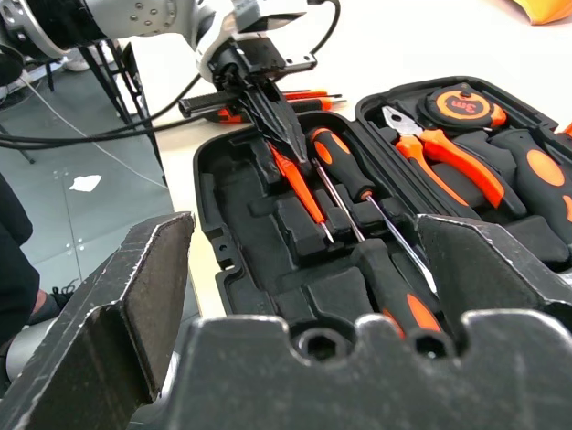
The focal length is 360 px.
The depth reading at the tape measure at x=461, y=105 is 0.317 meters.
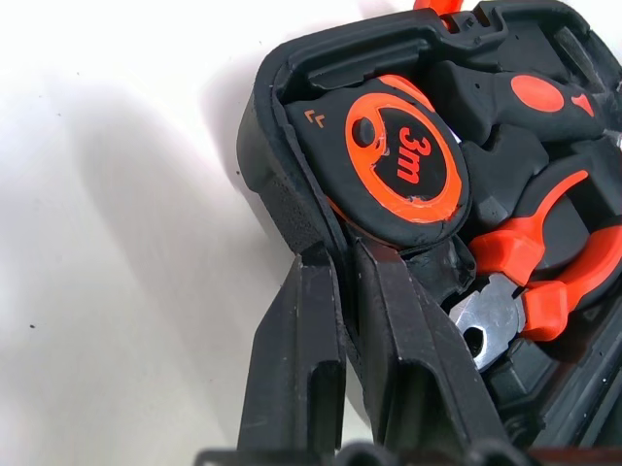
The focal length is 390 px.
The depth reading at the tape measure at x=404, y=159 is 0.112 meters.
